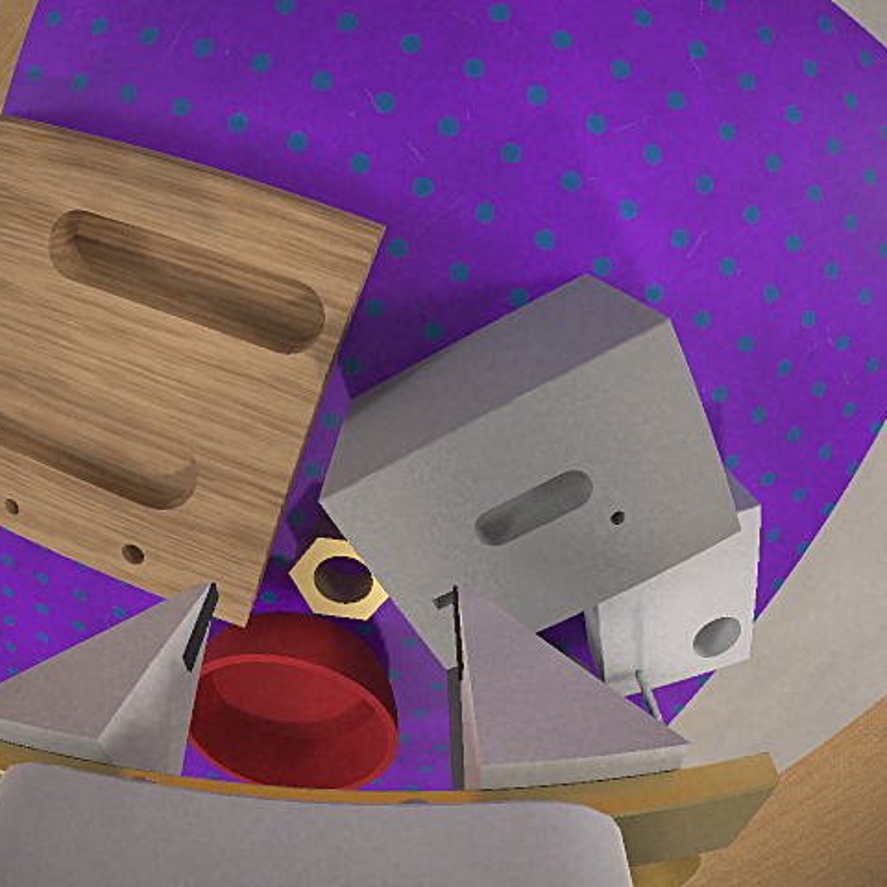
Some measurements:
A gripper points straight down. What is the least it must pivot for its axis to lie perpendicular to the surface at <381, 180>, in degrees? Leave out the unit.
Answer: 0
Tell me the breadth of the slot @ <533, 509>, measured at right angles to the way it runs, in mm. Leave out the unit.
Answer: 12
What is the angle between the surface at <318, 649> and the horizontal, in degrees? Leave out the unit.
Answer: 86
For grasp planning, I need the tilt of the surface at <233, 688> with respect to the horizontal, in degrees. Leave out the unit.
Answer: 0
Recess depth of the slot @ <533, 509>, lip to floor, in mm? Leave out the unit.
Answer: 7
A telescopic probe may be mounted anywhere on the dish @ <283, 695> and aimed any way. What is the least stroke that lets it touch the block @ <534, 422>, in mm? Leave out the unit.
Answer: 60
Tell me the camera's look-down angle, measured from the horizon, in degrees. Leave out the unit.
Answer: 66
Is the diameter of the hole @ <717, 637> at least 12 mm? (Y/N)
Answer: Y.
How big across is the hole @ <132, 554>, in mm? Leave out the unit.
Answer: 10
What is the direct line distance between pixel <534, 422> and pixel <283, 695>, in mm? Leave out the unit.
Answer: 217
